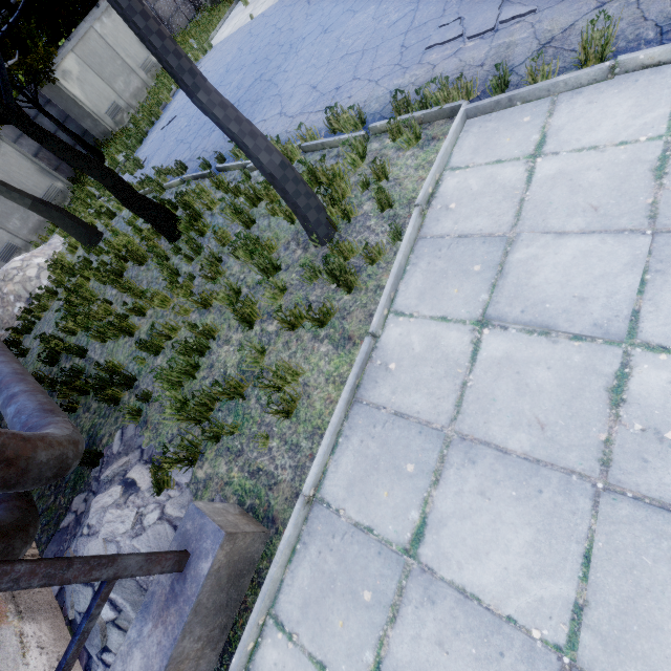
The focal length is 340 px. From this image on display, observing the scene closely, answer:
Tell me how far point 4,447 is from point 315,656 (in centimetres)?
334

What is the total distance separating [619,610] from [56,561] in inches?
133

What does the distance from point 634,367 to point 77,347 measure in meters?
9.26

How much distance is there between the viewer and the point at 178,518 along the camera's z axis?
3.88m

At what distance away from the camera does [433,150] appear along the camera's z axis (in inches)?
173

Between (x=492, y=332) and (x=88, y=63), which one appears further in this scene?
(x=88, y=63)

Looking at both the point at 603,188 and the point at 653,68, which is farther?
the point at 653,68

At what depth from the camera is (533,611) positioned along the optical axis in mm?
2076

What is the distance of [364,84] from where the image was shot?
6.18m

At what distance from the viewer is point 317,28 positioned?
8.88 m

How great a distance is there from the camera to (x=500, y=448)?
2545mm

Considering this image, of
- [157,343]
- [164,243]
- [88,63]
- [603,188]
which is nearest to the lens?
[603,188]

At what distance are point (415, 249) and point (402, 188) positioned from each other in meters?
1.10

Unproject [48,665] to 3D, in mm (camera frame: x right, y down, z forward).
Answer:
(-3092, 3555, 3617)

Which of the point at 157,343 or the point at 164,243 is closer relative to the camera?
the point at 157,343

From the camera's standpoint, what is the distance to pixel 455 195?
387 centimetres

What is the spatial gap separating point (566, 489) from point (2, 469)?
4.73m

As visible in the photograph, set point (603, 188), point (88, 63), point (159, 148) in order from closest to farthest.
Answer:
point (603, 188) → point (159, 148) → point (88, 63)

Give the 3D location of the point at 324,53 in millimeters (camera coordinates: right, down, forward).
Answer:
(-257, -6581, 7844)

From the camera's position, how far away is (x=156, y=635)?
2.71 meters

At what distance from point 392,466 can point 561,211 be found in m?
2.79

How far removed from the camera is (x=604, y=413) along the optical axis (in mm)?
2311

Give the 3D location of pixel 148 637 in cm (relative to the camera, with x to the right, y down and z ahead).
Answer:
(-153, 247, 274)
